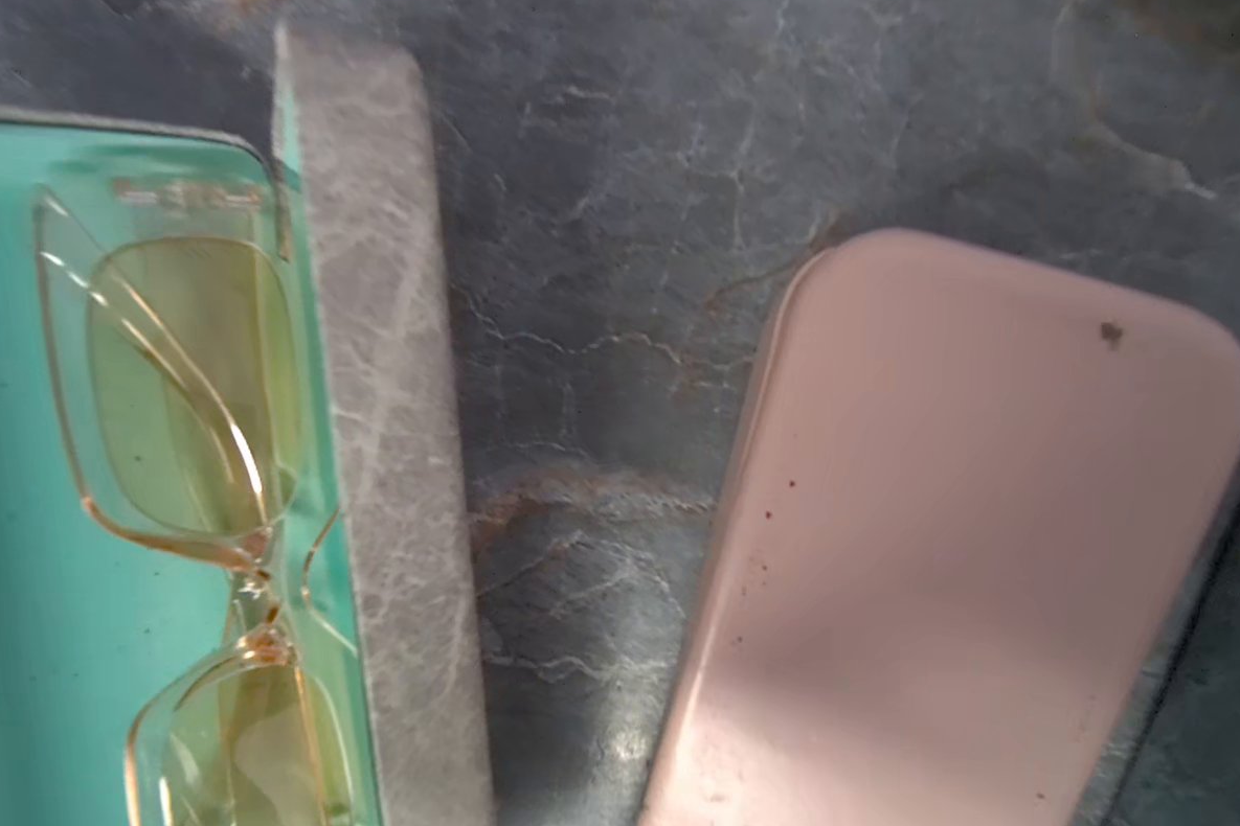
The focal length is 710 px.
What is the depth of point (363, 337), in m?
0.092
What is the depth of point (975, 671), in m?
0.113
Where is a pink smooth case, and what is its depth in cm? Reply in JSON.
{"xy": [992, 436], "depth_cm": 10.5}
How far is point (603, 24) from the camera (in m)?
0.133
